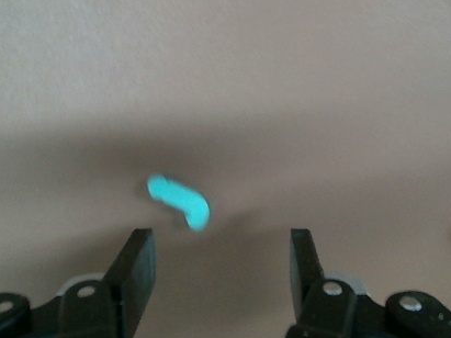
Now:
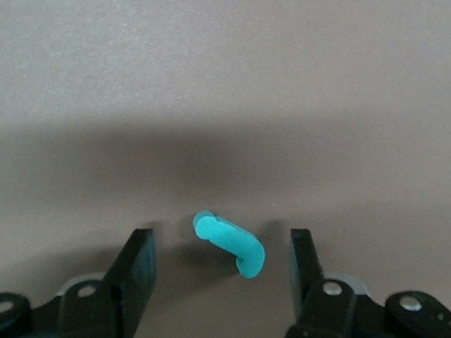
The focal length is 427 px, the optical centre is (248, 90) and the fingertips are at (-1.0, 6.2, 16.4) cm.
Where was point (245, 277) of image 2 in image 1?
[193, 229]
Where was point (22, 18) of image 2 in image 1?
out of view
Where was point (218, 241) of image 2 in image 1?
[169, 199]
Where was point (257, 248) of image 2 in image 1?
[201, 202]
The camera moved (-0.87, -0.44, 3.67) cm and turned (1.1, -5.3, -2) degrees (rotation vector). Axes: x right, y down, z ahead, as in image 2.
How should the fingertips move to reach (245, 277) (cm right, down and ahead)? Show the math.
Same point in image 1: (193, 229)
Lens distortion: small
Corrected for the turn = (193, 229) rotated by (-1.1, 5.3, 2) degrees = (228, 236)
Parallax in y = 236 - 277 = -41 px
Pixels from centre = 236 - 90 = 146 px
Depth = (focal length * move down - pixels from centre * move ahead) / parallax = (427 * (-0.44) - 146 * 3.67) / (-41) = (-187.88 - 535.82) / (-41) = -723.7 / (-41) = 17.7 cm
Right of the camera = (x - centre x) * depth / focal length = (245 - 248) * 17.7 / 427 = -0.1 cm
Down from the camera = (y - centre y) * depth / focal length = (277 - 90) * 17.7 / 427 = 7.8 cm
Offset = (right, down, depth) - fingertips = (-0.1, 7.8, 17.7) - (-1.0, 6.2, 16.4) = (0.9, 1.6, 1.3) cm
If I closed now, would that point be between the fingertips? maybe
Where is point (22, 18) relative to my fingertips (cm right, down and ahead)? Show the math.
Same point in image 1: out of view, so can't triangulate
Depth by eye ~ 15.8 cm
Right of the camera = (x - centre x) * depth / focal length = (22 - 248) * 15.8 / 427 = -8.4 cm
Down from the camera = (y - centre y) * depth / focal length = (18 - 90) * 15.8 / 427 = -2.7 cm
Offset = (right, down, depth) - fingertips = (-8.4, -2.7, 15.8) - (-1.0, 6.2, 16.4) = (-7.4, -8.9, -0.6) cm
If I closed now, would that point be between the fingertips? no
